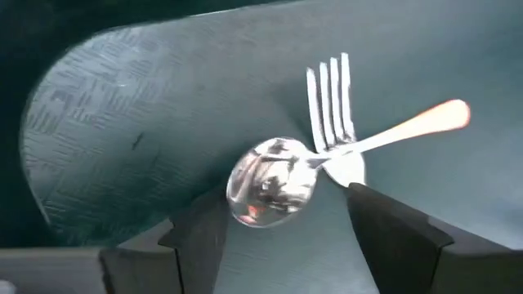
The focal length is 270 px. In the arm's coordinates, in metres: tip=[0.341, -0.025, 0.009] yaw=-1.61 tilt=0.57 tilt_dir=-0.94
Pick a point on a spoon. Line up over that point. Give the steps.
Spoon: at (273, 176)
Going straight down, the gripper lands at: (285, 194)
Offset right in the picture ≈ -0.005 m
Offset up in the picture ≈ 0.008 m
Picture right, in the arm's axes = (cos(yaw), sin(yaw)) = (cos(-1.61), sin(-1.61)) = (-0.039, -0.999)
Picture up, in the arm's axes = (-sin(yaw), cos(yaw)) = (0.999, -0.039)
Move = offset right × picture right + offset up × picture up = -0.005 × (-0.039, -0.999) + 0.008 × (0.999, -0.039) = (0.008, 0.005) m
Target = tip + move = (0.341, -0.025) + (0.008, 0.005) = (0.349, -0.020) m
Length of the move = √(0.008² + 0.005²) = 0.009 m
Lined up before the move (within 0.02 m)? 0.009 < 0.02, so yes
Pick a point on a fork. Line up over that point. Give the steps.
Fork: at (331, 122)
Going straight down, the gripper lands at: (285, 194)
Offset right in the picture ≈ 0.034 m
Offset up in the picture ≈ 0.033 m
Picture right, in the arm's axes = (cos(yaw), sin(yaw)) = (cos(-1.61), sin(-1.61)) = (-0.039, -0.999)
Picture up, in the arm's axes = (-sin(yaw), cos(yaw)) = (0.999, -0.039)
Move = offset right × picture right + offset up × picture up = 0.034 × (-0.039, -0.999) + 0.033 × (0.999, -0.039) = (0.032, -0.035) m
Target = tip + move = (0.341, -0.025) + (0.032, -0.035) = (0.373, -0.060) m
Length of the move = √(0.032² + (-0.035)²) = 0.047 m
Lined up before the move (within 0.02 m)? 0.047 ≥ 0.02, so no
